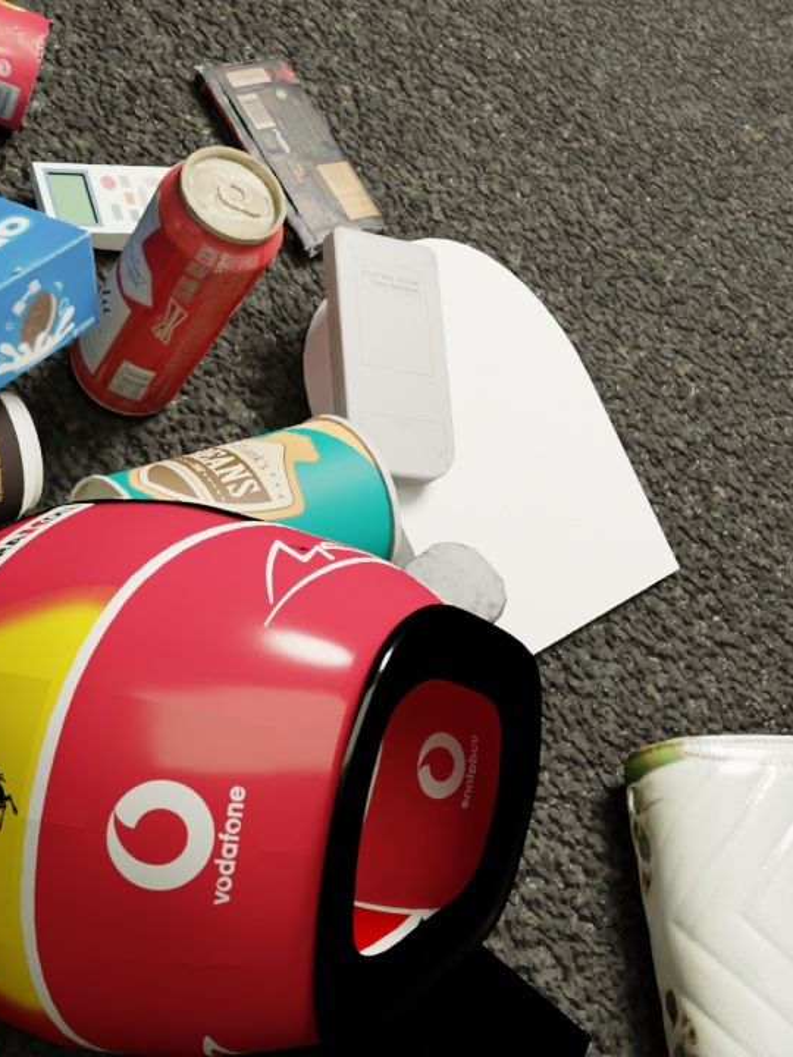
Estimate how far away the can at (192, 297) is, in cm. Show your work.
Edge pixels: (257, 160), (95, 403)
Actual span ≈ 15.4 cm
Span in the image = √((257 - 95)² + (403 - 160)²) = 292 px
Focal length ≈ 1350 px
Distance = focal length × actual span / span in the image = 1350 × 15.4 / 292 = 71.2 cm
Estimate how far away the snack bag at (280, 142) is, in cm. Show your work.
Edge pixels: (200, 65), (319, 252)
Actual span ≈ 14.8 cm
Span in the image = √((319 - 200)² + (252 - 65)²) = 222 px
Distance = focal length × actual span / span in the image = 1350 × 14.8 / 222 = 90.0 cm
